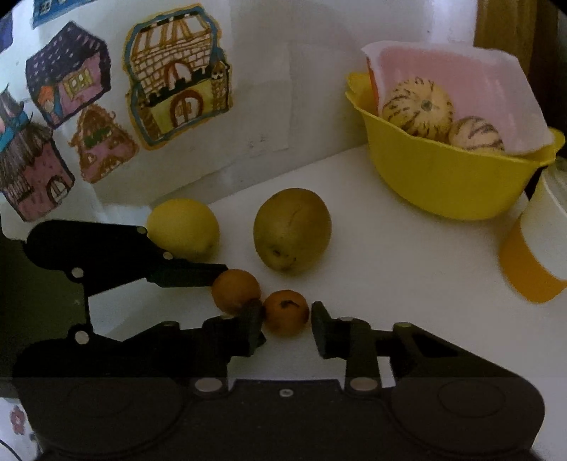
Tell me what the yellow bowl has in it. The yellow bowl has a pink cloth or liner and striped, cream-and-brown round objects in it.
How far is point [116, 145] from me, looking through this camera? 15.5 cm
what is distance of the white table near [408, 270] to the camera 19.1 cm
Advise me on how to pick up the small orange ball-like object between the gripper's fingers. Close the fingers gently and evenly around its sides, since a round object can roll or slip away.
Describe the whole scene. A black gripper reaches over a white surface toward small round orange objects, with two yellowish, fruit-like objects just beyond them. A yellow bowl holding striped round objects and a pink liner sits farther back, beside a white and orange container. Colorful house pictures decorate the pale surface at the upper left.
